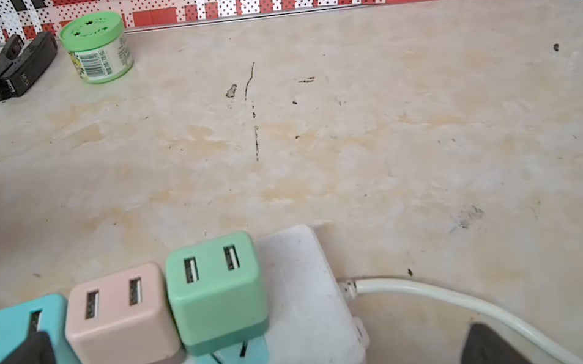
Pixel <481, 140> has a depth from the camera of 32.8 cm.
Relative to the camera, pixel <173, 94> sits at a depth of 40.6 cm.
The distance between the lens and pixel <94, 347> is 17.2 cm.
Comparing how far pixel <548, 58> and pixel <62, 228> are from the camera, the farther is pixel <548, 58>.
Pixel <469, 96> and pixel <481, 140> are 5.3 cm apart.
